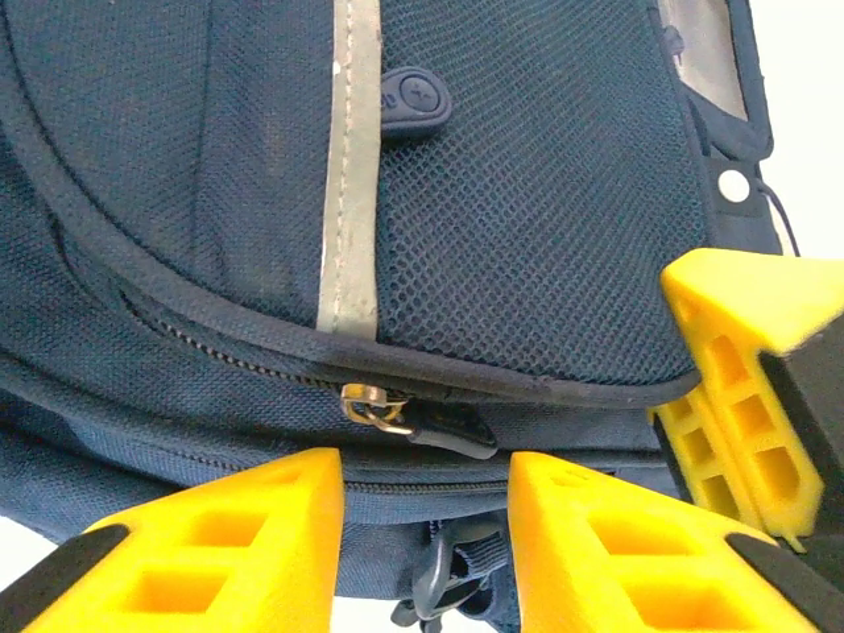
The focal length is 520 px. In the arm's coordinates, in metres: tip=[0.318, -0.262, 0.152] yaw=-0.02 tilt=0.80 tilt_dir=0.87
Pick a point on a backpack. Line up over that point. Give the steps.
Backpack: at (318, 223)
Going straight down, the gripper lands at: (389, 461)
Offset right in the picture ≈ -0.022 m
Offset up in the picture ≈ 0.044 m
Picture right, in the arm's axes = (cos(yaw), sin(yaw)) = (cos(-0.02), sin(-0.02)) = (1.000, -0.020)
Picture up, in the arm's axes = (-sin(yaw), cos(yaw)) = (0.020, 1.000)
Move = offset right * picture right + offset up * picture up = -0.022 * (1.000, -0.020) + 0.044 * (0.020, 1.000) = (-0.021, 0.044) m
Goal = tip + move = (0.318, -0.262) + (-0.021, 0.044) = (0.297, -0.218) m
Distance to move = sqrt((-0.021)^2 + 0.044^2) = 0.049 m
Lined up before moving (within 0.02 m)? 0.049 >= 0.02, so no
